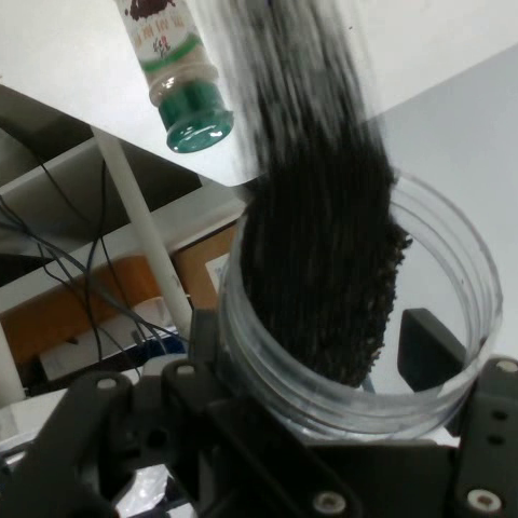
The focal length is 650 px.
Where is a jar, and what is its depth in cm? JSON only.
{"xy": [180, 72], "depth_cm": 32.7}
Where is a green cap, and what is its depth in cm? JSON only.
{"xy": [196, 119], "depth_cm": 32.2}
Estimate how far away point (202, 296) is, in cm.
134.4
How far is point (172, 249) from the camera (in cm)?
130.7
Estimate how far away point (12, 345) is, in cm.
129.3
